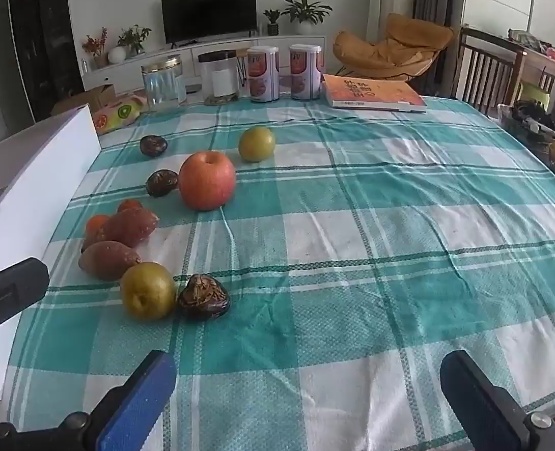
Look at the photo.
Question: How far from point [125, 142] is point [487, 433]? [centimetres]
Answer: 64

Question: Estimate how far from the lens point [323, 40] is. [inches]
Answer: 97

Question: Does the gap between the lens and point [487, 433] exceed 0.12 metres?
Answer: No

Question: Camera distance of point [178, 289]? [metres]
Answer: 0.27

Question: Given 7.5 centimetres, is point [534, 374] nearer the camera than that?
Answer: No

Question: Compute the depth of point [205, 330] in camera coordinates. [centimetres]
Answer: 24

